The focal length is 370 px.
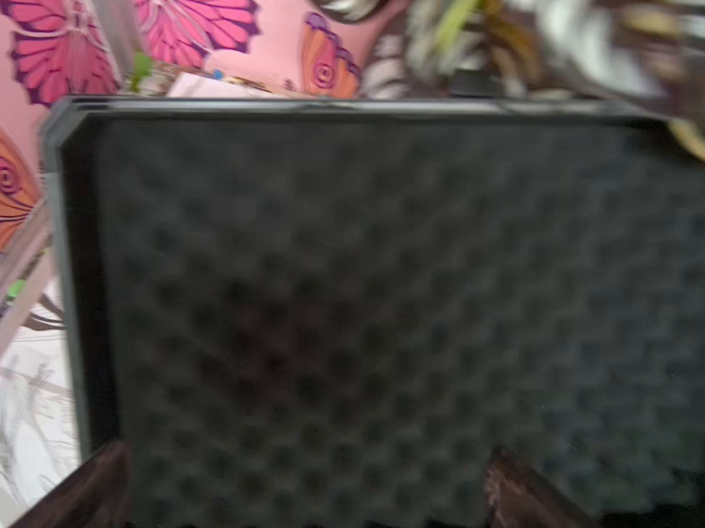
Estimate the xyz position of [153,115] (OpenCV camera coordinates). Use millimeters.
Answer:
(-81, -57, 140)

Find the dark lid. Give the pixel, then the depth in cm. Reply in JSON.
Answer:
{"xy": [425, 304], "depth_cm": 18.4}

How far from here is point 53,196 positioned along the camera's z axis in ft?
0.426

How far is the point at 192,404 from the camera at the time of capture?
0.565ft

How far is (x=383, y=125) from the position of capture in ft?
0.498

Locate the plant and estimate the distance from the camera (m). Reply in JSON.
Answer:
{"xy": [597, 19], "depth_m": 0.141}

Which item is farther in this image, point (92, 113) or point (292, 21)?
point (292, 21)

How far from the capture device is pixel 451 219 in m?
0.174

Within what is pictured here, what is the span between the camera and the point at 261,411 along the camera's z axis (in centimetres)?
18.0

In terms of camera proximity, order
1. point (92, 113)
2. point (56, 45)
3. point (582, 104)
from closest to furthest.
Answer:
point (92, 113), point (582, 104), point (56, 45)

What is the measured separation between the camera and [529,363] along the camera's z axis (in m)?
0.202

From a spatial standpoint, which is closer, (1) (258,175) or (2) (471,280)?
(1) (258,175)

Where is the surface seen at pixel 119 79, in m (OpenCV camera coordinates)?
(-0.288, -0.214, 0.419)

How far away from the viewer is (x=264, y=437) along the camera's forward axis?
183 millimetres

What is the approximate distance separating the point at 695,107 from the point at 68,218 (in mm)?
242

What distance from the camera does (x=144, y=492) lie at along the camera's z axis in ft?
0.574

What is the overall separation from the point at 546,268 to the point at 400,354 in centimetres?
8.1

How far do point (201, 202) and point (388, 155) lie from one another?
0.082m

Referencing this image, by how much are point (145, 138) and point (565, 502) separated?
0.170 meters
